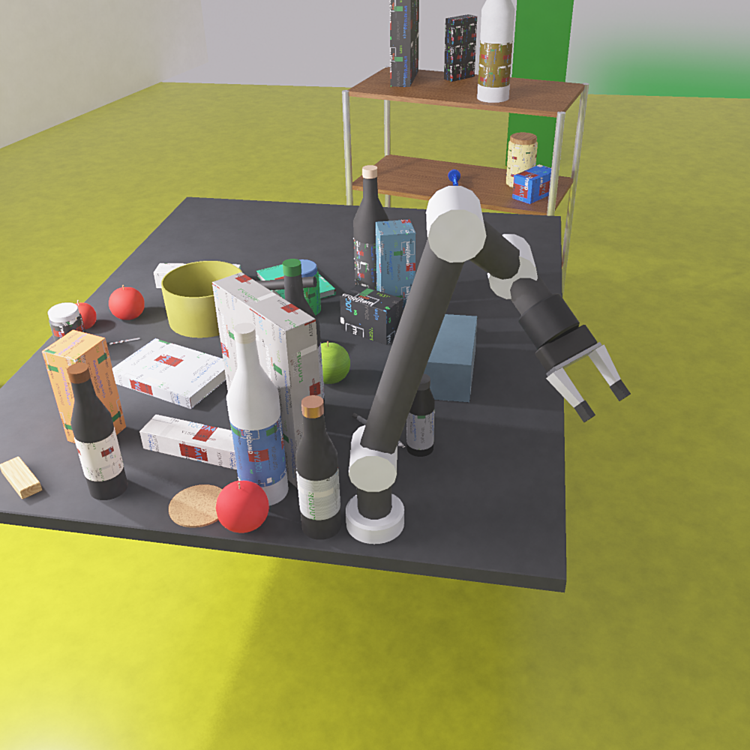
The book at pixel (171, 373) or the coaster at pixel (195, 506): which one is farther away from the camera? book
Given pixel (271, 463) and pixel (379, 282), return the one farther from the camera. pixel (379, 282)
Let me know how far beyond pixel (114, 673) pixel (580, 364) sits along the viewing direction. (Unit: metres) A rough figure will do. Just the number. 1.0
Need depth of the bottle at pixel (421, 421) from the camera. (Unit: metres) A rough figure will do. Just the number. 1.3
